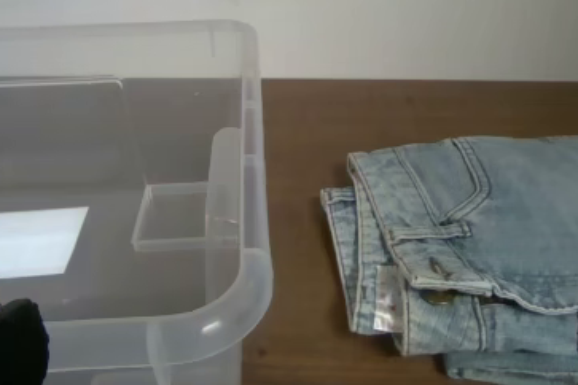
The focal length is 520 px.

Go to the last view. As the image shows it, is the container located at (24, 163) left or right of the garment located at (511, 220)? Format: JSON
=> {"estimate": "left"}
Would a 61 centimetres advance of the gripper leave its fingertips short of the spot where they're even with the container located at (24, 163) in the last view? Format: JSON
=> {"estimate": false}
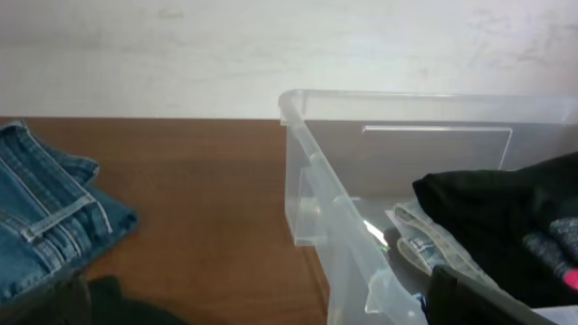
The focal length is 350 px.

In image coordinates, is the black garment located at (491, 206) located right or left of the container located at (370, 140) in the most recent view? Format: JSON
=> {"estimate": "right"}
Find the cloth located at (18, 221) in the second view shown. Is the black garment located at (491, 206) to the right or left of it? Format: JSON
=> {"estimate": "right"}
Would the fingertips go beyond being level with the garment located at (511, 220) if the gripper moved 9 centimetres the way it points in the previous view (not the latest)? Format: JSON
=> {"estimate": false}
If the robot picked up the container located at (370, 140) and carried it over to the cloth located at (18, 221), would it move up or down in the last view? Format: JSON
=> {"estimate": "down"}
